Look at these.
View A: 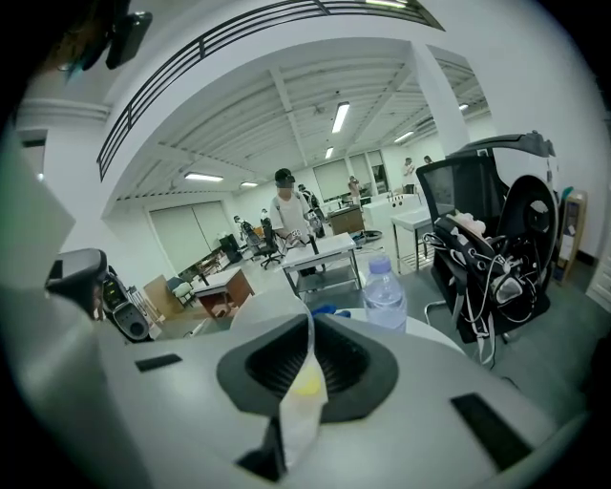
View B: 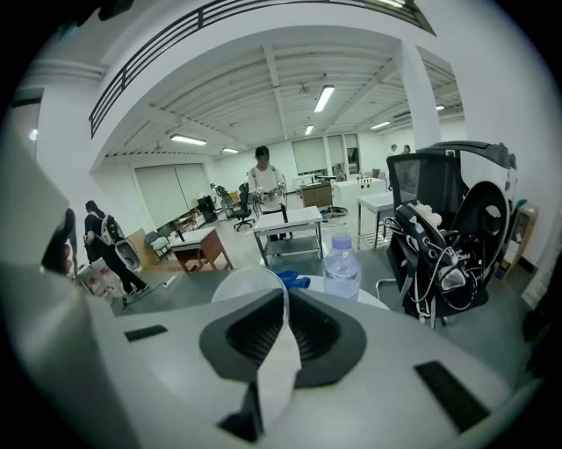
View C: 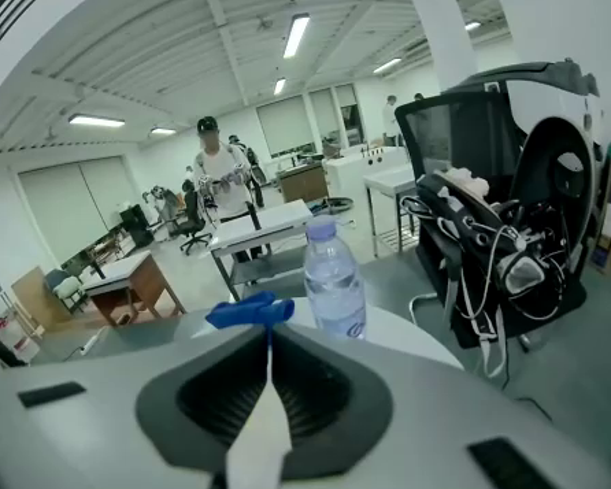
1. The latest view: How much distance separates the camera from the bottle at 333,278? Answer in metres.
0.22 m
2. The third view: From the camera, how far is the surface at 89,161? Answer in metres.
2.87 m
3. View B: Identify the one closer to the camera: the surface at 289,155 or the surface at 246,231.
the surface at 246,231
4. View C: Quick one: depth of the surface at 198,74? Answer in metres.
2.45 m
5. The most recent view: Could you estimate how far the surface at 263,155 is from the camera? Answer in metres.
4.80 m
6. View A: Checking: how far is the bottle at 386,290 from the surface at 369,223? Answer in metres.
4.03 m
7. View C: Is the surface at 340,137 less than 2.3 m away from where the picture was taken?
no
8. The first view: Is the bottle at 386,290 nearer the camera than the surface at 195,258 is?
yes
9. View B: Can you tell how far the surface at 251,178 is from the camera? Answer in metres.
1.62 m
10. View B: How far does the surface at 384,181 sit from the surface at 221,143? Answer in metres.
5.45 m
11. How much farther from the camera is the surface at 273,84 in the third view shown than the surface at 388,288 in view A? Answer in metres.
3.90 m
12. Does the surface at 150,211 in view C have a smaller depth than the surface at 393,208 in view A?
no
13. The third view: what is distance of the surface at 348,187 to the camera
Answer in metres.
3.76 m
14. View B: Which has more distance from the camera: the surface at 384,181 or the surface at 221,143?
the surface at 221,143
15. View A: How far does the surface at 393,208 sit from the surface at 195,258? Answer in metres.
5.79 m
